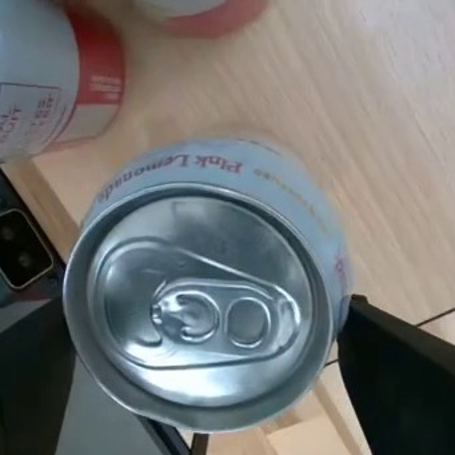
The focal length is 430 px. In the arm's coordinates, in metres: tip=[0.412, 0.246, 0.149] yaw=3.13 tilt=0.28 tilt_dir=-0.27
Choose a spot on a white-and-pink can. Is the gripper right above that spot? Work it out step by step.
White-and-pink can: at (199, 314)
Where the gripper would land: (210, 315)
Error right in the picture ≈ 0.000 m
Error up in the picture ≈ 0.008 m
Picture right, in the arm's axes = (cos(yaw), sin(yaw)) = (cos(3.13), sin(3.13)) = (-1.000, 0.012)
Picture up, in the arm's axes = (-sin(yaw), cos(yaw)) = (-0.012, -1.000)
Move = error right × picture right + error up × picture up = 0.000 × (-1.000, 0.012) + 0.008 × (-0.012, -1.000) = (0.000, -0.008) m
Goal = tip + move = (0.412, 0.246) + (0.000, -0.008) = (0.412, 0.238) m
Distance to move = √(0.000² + (-0.008)²) = 0.008 m
Lined up (within 0.02 m)? 0.008 < 0.02, so yes
